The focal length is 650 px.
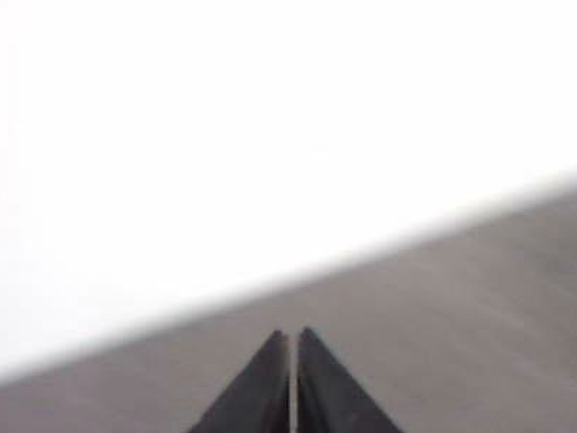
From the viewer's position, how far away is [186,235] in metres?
0.734

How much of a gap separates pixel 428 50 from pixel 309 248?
0.898 ft

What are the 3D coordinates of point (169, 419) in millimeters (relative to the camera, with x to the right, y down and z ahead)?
(-114, 194, 632)

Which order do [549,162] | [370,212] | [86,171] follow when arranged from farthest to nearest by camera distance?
[549,162], [370,212], [86,171]

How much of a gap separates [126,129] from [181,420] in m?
0.293

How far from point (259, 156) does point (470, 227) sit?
0.315 metres

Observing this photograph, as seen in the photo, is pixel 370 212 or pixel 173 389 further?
pixel 370 212

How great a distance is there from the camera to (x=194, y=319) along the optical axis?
773 millimetres

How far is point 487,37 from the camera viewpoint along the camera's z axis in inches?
30.39

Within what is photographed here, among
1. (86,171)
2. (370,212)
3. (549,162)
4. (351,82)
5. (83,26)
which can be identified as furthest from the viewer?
(549,162)

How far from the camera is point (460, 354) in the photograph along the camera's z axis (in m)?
0.649

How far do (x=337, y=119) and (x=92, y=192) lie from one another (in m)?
0.282

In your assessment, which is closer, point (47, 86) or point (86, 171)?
point (47, 86)

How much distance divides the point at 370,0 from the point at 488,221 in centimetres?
34.7

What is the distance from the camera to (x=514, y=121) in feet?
2.718

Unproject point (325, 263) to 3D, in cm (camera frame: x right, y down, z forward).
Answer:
(4.6, 5.8, 80.9)

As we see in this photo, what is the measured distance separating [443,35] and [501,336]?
1.134ft

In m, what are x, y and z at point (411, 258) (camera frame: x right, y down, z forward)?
(0.159, 0.054, 0.838)

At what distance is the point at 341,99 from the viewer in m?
0.737

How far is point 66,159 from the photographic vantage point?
0.660m

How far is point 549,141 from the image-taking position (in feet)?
2.818

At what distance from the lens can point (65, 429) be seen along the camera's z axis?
2.116 ft
